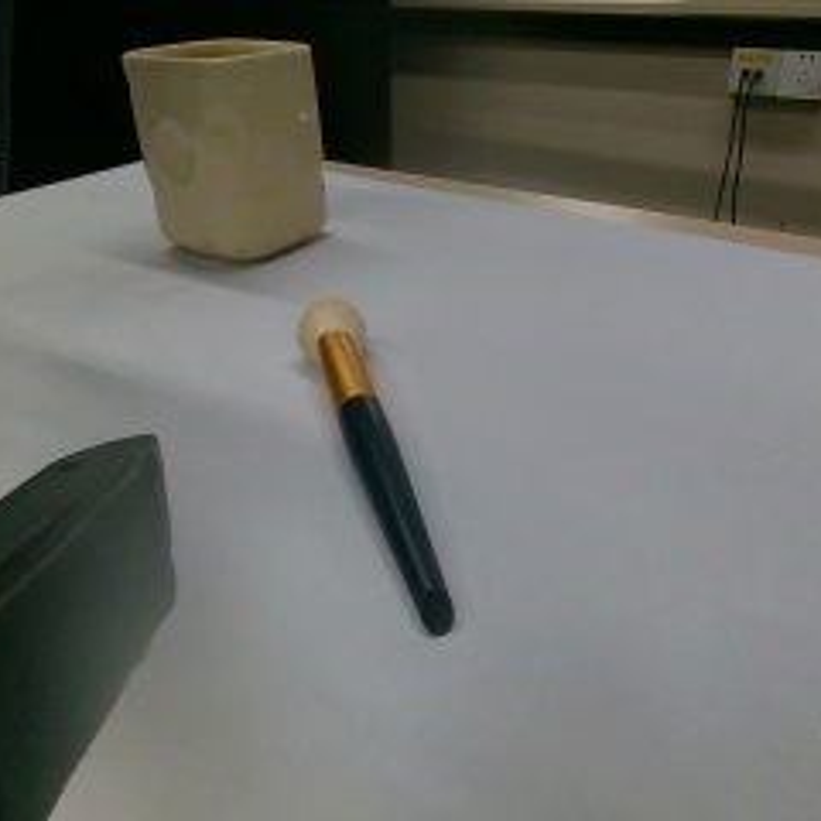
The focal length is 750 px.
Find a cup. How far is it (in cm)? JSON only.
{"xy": [227, 107], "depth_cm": 37.5}
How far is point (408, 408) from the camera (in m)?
0.28
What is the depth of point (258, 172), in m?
0.40
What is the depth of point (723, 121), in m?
1.41
